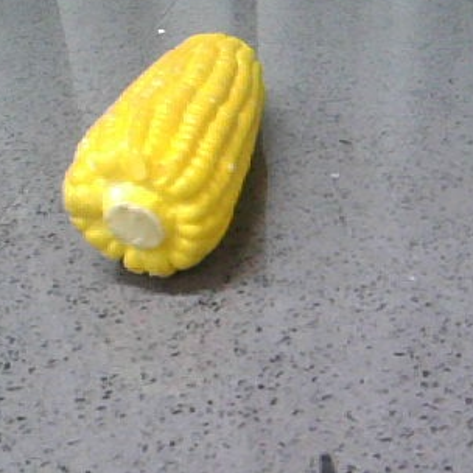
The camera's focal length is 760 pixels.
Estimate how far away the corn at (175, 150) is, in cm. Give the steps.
Physical size ≈ 4.9 cm
Endpoints: (99, 117), (245, 181)
Size in pixels = √((245 - 99)² + (181 - 117)²) = 159 px
Distance = focal length · physical size / size in pixels = 760 · 4.9 / 159 = 23.4 cm
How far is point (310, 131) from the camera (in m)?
0.347
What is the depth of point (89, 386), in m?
0.205
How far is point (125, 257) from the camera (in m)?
0.232
